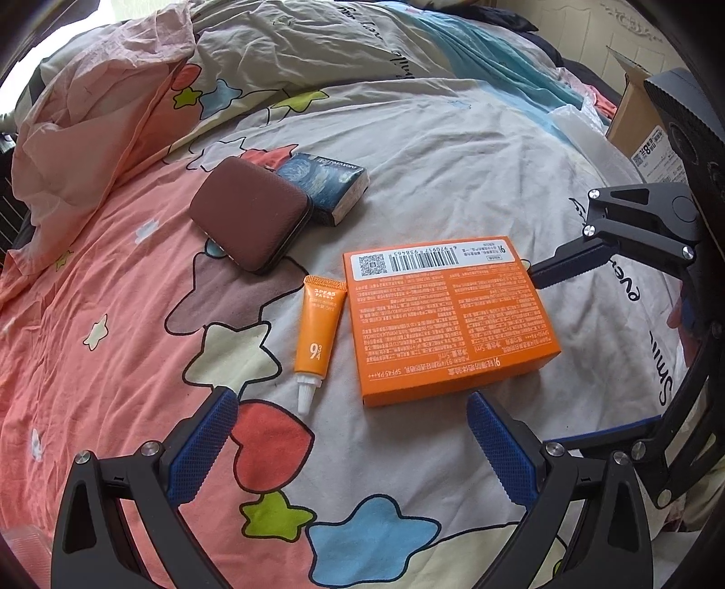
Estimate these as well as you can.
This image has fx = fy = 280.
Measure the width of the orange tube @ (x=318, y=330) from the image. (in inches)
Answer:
approx. 0.7 inches
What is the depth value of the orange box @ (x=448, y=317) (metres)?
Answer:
approx. 0.121 metres
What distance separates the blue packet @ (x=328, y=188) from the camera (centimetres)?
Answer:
approx. 16.4 centimetres
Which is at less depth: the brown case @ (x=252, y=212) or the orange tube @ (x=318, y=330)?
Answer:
the orange tube
